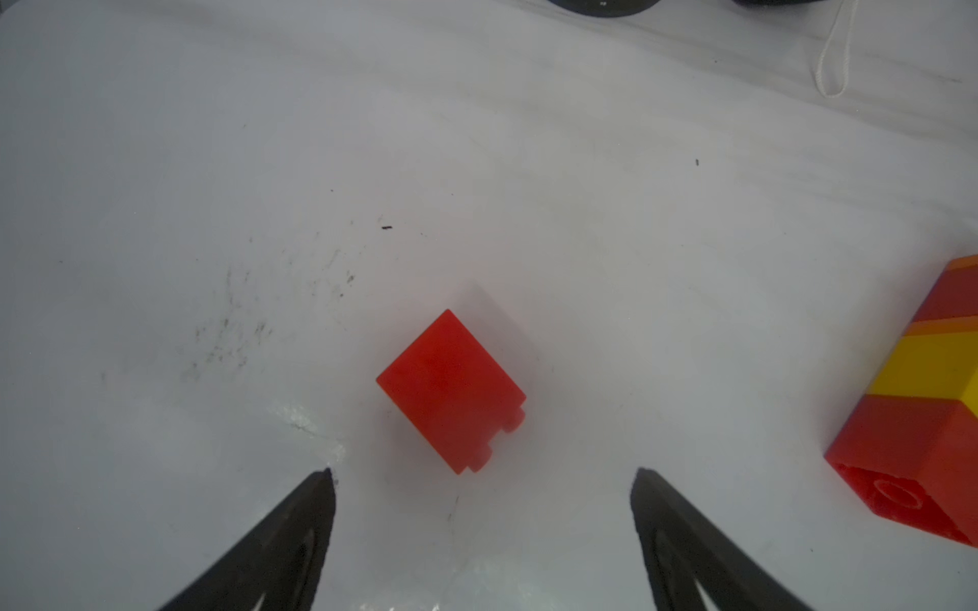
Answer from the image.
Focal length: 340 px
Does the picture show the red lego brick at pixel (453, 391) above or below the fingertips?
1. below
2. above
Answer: 2. above
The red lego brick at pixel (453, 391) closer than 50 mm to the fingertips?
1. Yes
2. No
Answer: 1. Yes
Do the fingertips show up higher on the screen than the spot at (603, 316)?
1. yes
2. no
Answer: 2. no
